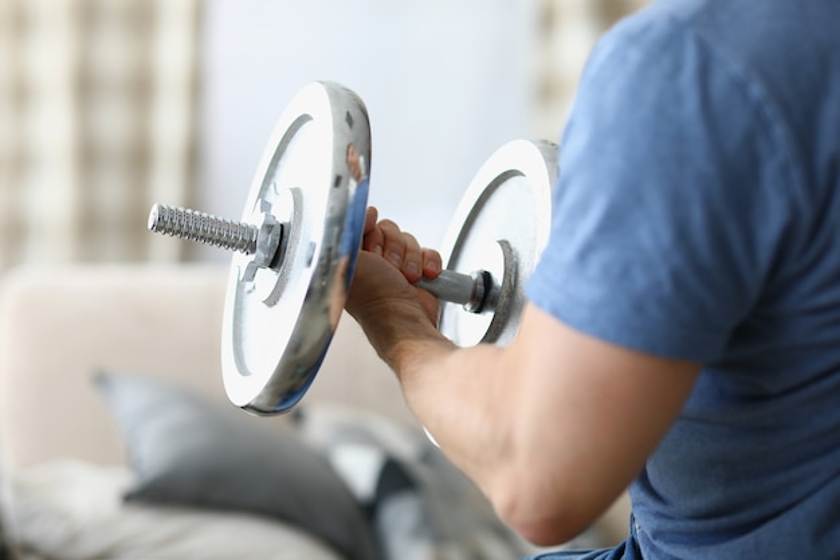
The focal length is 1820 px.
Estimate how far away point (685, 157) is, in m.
0.940
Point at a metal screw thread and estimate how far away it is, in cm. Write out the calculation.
Pixel: (203, 228)
Endpoints: (149, 215), (255, 241)
Size in pixels = √((255 - 149)² + (241 - 215)²) = 109 px
Real size ≈ 7.4 cm
Depth = focal length × real size / size in pixels = 1820 × 7.4 / 109 = 123.6 cm
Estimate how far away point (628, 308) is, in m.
0.945
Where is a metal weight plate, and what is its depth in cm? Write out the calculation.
Pixel: (305, 254)
Endpoints: (256, 412), (337, 85)
Size in pixels = √((337 - 256)² + (412 - 85)²) = 337 px
Real size ≈ 21.4 cm
Depth = focal length × real size / size in pixels = 1820 × 21.4 / 337 = 115.6 cm
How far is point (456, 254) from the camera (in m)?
1.424
